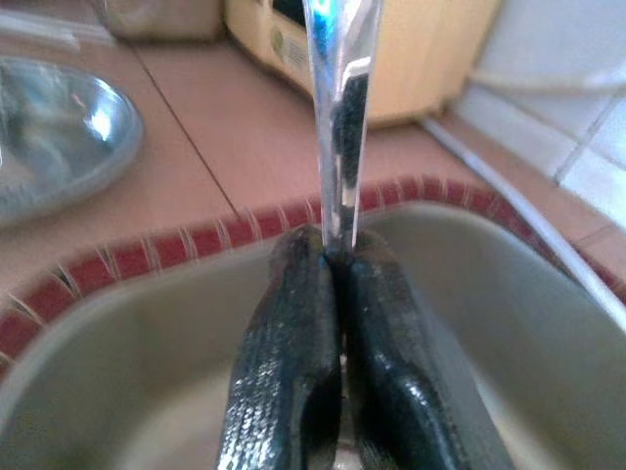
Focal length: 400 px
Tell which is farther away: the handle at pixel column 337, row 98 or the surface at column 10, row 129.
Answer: the surface at column 10, row 129
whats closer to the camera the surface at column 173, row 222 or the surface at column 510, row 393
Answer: the surface at column 173, row 222
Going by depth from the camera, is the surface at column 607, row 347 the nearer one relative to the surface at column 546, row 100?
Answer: yes
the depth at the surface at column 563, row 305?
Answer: 254 millimetres
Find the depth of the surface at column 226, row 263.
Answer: 225 millimetres
